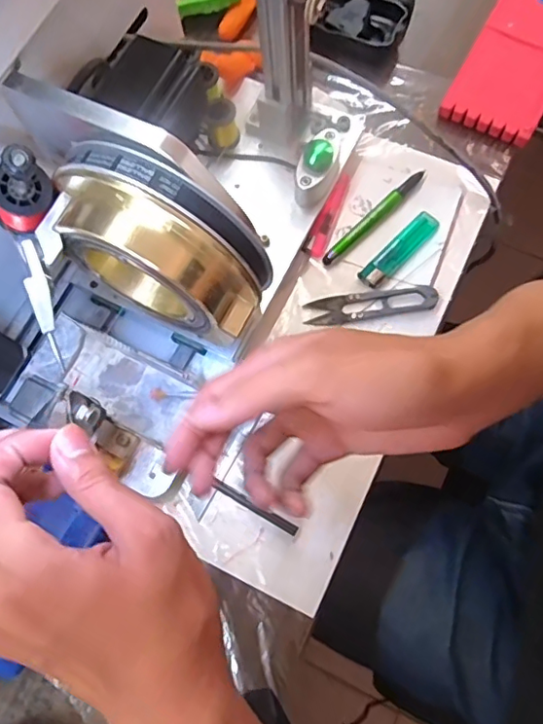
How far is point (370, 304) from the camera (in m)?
0.433
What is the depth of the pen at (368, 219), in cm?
46.1
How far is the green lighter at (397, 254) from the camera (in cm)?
45.1
